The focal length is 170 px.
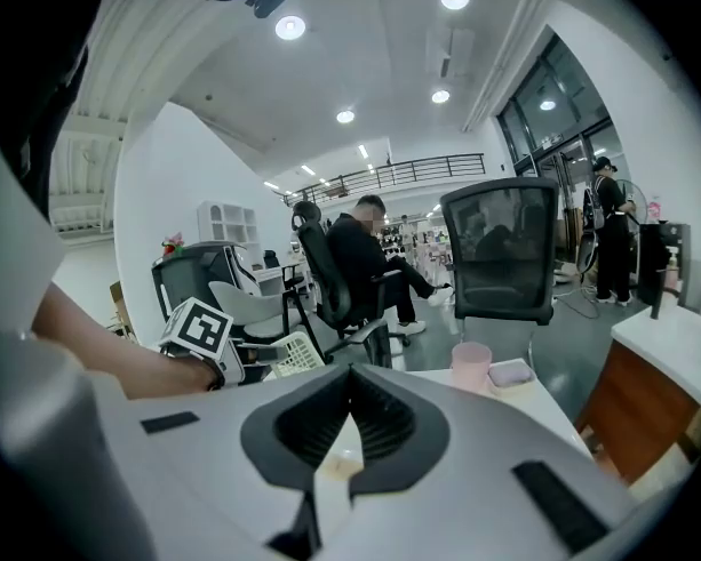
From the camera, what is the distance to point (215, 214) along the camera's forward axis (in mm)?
1989

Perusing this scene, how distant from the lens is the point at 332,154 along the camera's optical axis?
17.425 ft

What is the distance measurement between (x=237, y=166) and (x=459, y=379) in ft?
13.081

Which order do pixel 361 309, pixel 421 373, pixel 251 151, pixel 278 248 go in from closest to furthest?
pixel 421 373, pixel 361 309, pixel 278 248, pixel 251 151

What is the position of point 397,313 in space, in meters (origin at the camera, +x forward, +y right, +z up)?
(1.443, 0.405, -0.287)

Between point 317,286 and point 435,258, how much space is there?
1.416 meters

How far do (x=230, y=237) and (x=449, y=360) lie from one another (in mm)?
3011

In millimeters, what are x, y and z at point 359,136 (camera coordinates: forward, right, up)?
(4765, 299, 4831)

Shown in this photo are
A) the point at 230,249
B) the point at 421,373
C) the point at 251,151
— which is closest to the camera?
the point at 421,373

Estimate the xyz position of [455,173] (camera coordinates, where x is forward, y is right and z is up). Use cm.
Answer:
(450.3, 339.1, 347.5)

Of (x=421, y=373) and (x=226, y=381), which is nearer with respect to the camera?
(x=226, y=381)

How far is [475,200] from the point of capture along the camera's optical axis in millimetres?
539

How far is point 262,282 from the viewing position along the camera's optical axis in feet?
7.942

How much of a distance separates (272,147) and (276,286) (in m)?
5.626

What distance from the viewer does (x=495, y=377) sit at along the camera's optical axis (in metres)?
0.263

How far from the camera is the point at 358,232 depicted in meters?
0.908

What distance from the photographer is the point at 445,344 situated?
1169 millimetres

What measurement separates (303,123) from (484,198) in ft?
21.013

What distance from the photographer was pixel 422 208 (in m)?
5.121

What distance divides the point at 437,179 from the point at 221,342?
6.145m

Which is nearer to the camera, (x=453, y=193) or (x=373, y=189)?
(x=453, y=193)

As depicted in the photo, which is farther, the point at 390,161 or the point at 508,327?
the point at 390,161

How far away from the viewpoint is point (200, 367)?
0.498 feet
